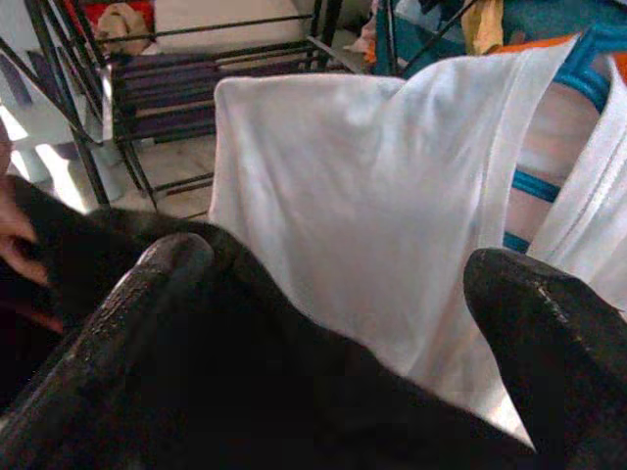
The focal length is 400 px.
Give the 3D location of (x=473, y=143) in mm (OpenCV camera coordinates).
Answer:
(83, -49, 214)

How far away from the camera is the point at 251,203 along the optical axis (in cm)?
30.4

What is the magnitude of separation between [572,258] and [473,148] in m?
0.084

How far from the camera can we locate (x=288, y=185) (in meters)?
0.284

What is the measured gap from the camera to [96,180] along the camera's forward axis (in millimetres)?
620

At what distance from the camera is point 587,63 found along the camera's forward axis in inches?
6.87

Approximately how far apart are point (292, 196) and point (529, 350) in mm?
228

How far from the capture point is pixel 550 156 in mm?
202

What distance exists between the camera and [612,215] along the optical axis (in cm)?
20.3

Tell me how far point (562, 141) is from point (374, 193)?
107mm

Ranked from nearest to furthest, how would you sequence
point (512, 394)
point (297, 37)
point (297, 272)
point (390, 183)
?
point (512, 394)
point (390, 183)
point (297, 272)
point (297, 37)

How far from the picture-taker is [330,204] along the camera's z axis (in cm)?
28.0

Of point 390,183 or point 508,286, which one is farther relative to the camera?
point 390,183

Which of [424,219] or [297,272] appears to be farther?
[297,272]

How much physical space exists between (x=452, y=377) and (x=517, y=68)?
0.230m

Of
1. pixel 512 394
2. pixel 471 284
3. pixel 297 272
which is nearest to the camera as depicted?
pixel 512 394

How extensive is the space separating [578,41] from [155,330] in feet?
0.670

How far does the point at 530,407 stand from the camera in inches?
2.91

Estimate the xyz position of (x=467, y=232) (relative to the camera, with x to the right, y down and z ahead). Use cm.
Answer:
(9.3, -0.2, 24.8)

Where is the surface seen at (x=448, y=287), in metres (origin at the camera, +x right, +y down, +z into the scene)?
(0.091, 0.037, 0.280)

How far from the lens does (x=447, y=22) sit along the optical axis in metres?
0.659

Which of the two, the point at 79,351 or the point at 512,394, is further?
the point at 512,394

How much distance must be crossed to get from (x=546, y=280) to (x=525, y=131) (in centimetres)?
15.2
